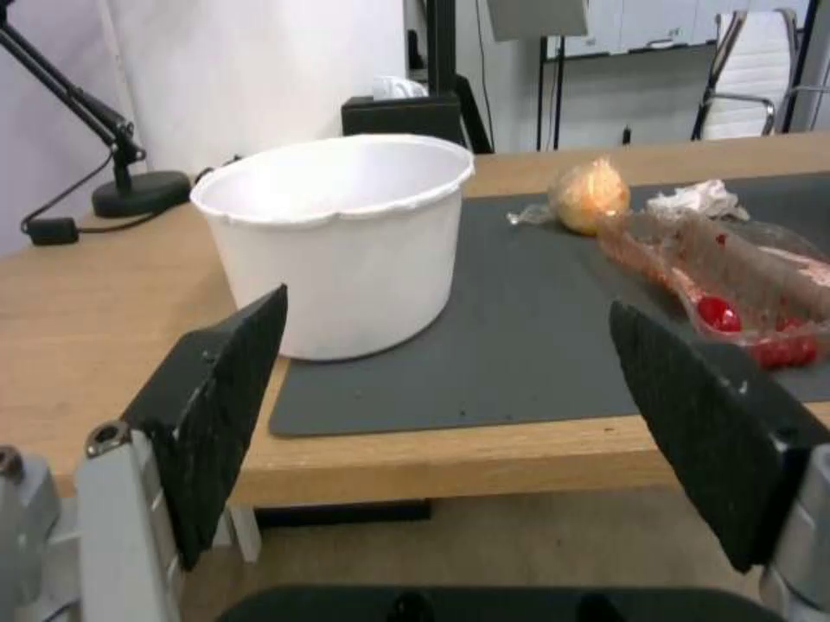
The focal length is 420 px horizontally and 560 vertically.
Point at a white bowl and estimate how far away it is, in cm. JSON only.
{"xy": [347, 221], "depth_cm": 27.0}
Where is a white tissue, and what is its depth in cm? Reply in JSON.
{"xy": [710, 199], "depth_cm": 47.2}
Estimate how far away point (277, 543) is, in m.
1.205
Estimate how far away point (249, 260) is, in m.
0.294
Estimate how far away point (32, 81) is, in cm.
77.6
